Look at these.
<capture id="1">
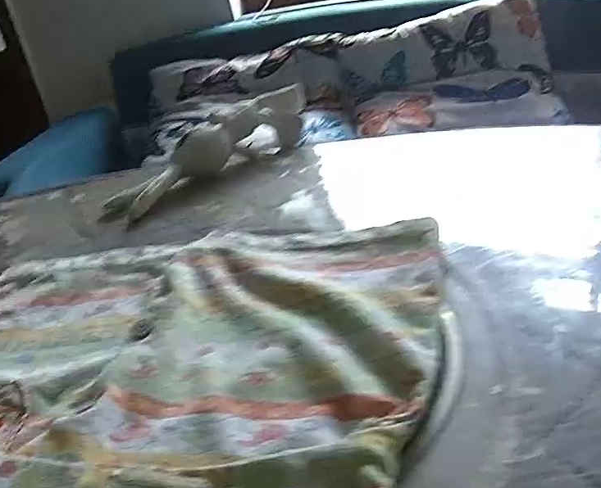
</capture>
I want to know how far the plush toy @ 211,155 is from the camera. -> From where the picture was taken, the plush toy @ 211,155 is about 54.6 cm away.
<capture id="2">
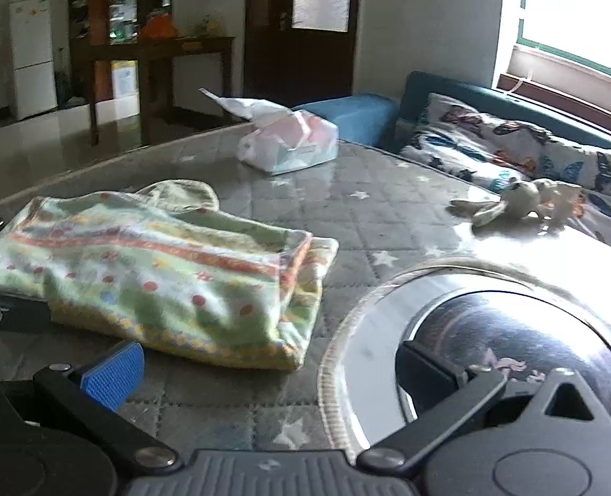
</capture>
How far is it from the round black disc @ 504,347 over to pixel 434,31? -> The actual distance between the round black disc @ 504,347 and pixel 434,31 is close to 178.8 cm.
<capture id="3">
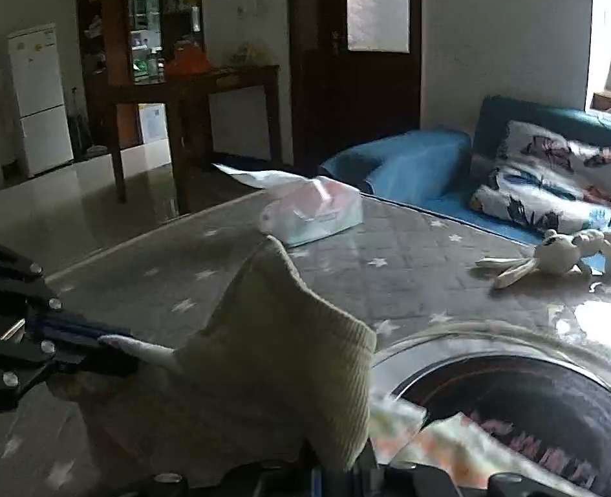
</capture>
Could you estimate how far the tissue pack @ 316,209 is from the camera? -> From the lens, the tissue pack @ 316,209 is about 62.0 cm away.
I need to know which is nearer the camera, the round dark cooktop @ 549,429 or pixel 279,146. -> Out of the round dark cooktop @ 549,429 and pixel 279,146, closest to the camera is the round dark cooktop @ 549,429.
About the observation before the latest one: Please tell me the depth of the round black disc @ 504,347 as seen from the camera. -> The distance from the camera to the round black disc @ 504,347 is 26.6 cm.
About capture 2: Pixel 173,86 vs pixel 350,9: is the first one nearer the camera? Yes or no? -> no
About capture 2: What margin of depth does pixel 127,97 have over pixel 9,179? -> The depth of pixel 127,97 exceeds that of pixel 9,179 by 129.1 cm.
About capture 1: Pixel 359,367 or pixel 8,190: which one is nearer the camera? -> Comparing how far pixel 359,367 and pixel 8,190 are from the camera, the nearer is pixel 359,367.
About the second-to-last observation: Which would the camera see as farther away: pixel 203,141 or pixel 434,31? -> Looking at pixel 203,141 and pixel 434,31, the one further back is pixel 434,31.
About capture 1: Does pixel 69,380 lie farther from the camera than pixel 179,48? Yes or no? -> no
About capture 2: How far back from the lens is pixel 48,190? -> Pixel 48,190 is at a depth of 41.5 cm.
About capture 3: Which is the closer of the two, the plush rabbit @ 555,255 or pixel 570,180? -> Checking the plush rabbit @ 555,255 against pixel 570,180, the one with less depth is the plush rabbit @ 555,255.
